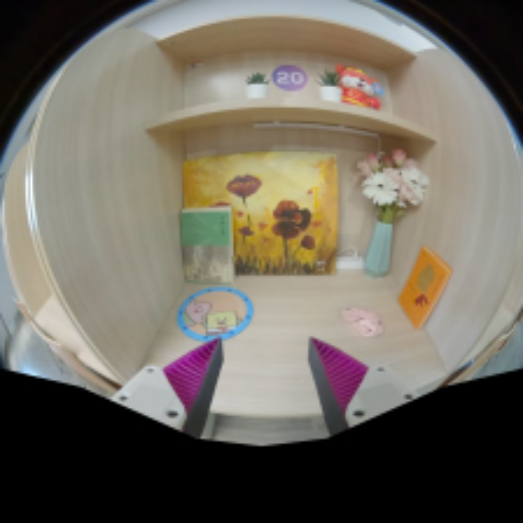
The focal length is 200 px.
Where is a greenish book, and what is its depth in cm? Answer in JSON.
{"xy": [208, 241], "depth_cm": 62.1}
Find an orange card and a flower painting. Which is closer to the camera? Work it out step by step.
Orange card: pixel (423, 286), depth ≈ 40.6 cm
Flower painting: pixel (262, 211), depth ≈ 62.0 cm
Compare the depths: 40.6 < 62.0
Closer: orange card
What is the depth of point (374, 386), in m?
0.074
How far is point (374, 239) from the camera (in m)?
0.581
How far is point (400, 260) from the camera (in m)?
0.581
